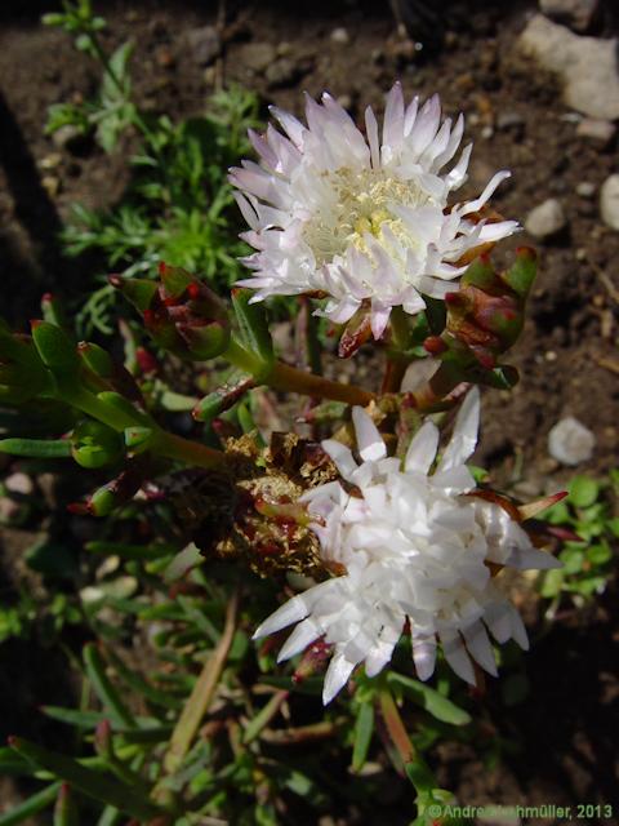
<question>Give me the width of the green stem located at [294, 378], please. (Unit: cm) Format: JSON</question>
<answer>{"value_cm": 0.2}</answer>
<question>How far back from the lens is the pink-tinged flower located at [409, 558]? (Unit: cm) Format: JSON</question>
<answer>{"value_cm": 10.2}</answer>
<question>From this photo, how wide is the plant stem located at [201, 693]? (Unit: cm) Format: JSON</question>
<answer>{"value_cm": 0.2}</answer>
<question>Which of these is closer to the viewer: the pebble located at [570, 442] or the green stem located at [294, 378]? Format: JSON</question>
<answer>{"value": "green stem"}</answer>
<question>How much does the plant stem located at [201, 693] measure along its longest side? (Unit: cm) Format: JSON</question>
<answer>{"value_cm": 2.1}</answer>
